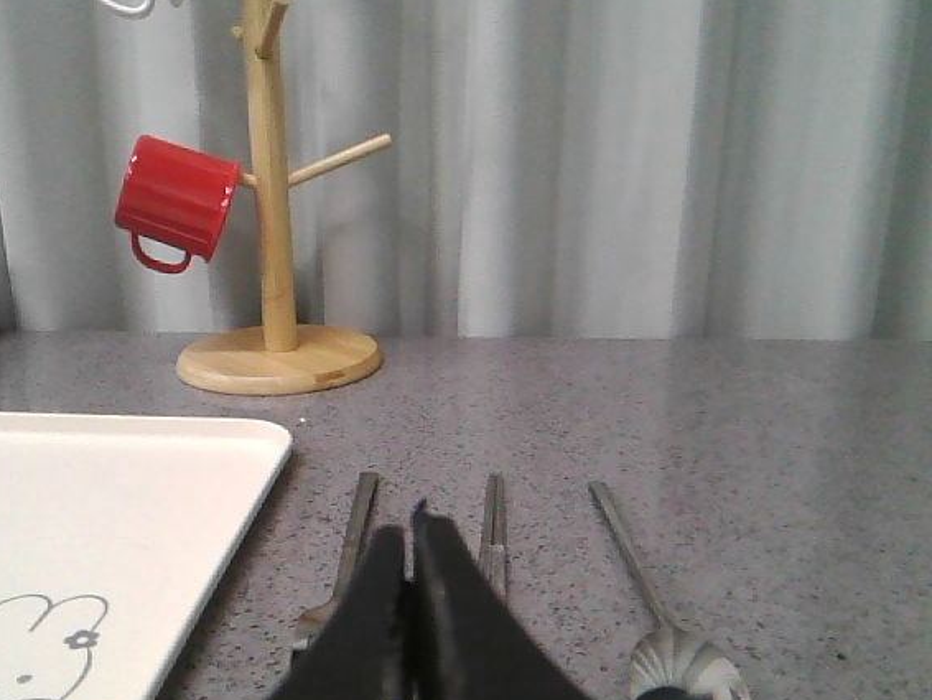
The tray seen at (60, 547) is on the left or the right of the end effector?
left
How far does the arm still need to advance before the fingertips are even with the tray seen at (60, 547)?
about 20.1 cm
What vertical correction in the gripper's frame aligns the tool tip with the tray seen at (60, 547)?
12.8 cm down
